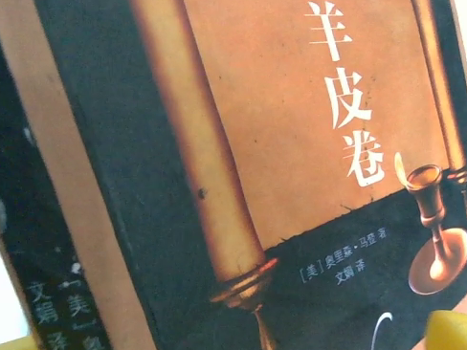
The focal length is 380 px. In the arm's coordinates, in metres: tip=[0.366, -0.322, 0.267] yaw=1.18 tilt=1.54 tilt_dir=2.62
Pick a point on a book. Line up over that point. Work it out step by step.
Book: pixel (299, 205)
Where the gripper would land: (292, 327)
Offset right in the picture ≈ -0.032 m
Offset up in the picture ≈ 0.007 m
Picture right, in the arm's axes = (cos(yaw), sin(yaw)) = (cos(1.18), sin(1.18)) = (0.381, 0.925)
Picture up, in the arm's axes = (-sin(yaw), cos(yaw)) = (-0.925, 0.381)
Move = offset right × picture right + offset up × picture up = -0.032 × (0.381, 0.925) + 0.007 × (-0.925, 0.381) = (-0.019, -0.027) m
Goal = tip + move = (0.366, -0.322) + (-0.019, -0.027) = (0.347, -0.349) m
Distance to move = √((-0.019)² + (-0.027)²) = 0.033 m
Lined up to begin with (within 0.02 m)? 0.033 ≥ 0.02, so no
